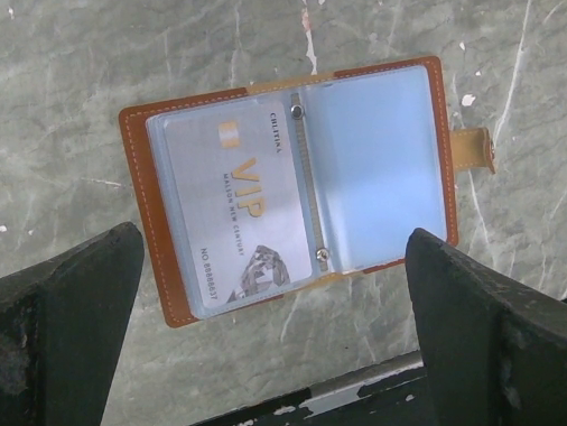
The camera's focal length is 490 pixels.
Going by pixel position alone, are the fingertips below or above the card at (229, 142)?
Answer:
below
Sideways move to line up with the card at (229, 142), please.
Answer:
left 2 centimeters
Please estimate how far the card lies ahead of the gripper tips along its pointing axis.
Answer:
7 centimeters
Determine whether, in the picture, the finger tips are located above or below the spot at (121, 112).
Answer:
below
